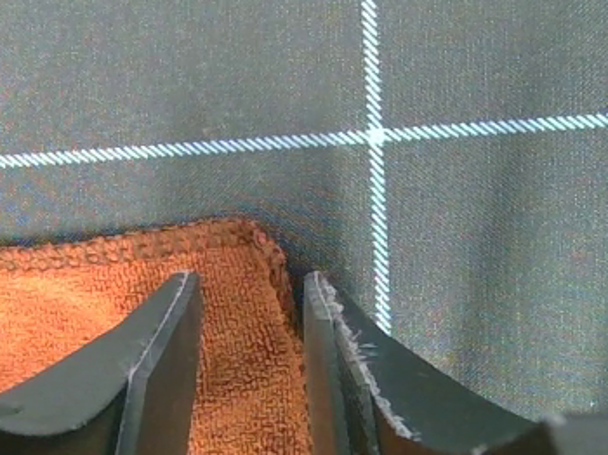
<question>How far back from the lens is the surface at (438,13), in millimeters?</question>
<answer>147 millimeters</answer>
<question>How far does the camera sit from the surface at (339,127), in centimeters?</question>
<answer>15.1 centimeters</answer>
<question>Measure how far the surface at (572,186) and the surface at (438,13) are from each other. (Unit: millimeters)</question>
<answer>47 millimeters</answer>
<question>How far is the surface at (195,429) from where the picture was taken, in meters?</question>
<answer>0.156 meters</answer>
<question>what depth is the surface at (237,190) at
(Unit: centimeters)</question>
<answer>15.3 centimeters</answer>
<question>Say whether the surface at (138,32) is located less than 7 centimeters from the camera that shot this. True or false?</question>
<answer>false</answer>
